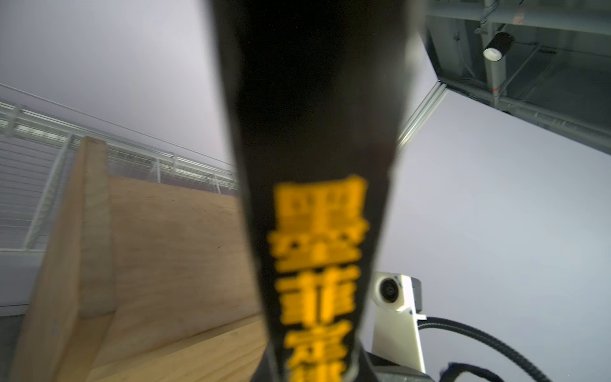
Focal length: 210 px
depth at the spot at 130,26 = 0.309 m.
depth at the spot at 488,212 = 0.596 m.
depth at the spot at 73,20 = 0.282 m.
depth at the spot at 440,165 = 0.691 m.
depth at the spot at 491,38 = 1.982 m.
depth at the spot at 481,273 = 0.579 m.
